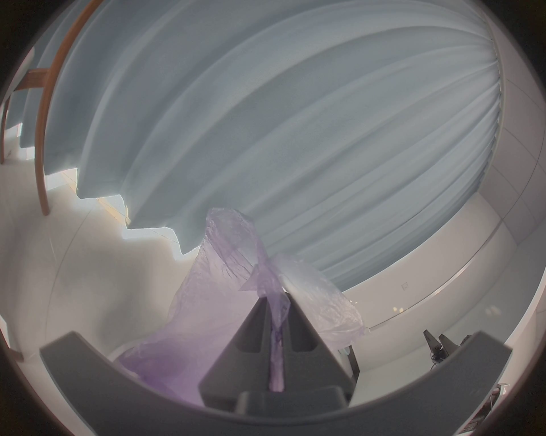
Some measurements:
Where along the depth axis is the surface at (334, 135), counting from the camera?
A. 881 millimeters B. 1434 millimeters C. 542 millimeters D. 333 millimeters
D. 333 millimeters
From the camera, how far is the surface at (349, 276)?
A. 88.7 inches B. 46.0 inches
B. 46.0 inches
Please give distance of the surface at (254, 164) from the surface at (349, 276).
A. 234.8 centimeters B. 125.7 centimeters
B. 125.7 centimeters
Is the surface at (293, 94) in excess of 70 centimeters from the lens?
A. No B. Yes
A. No
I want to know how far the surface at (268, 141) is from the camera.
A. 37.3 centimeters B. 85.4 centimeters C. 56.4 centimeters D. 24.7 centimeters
A. 37.3 centimeters
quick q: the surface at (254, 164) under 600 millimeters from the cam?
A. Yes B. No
A. Yes
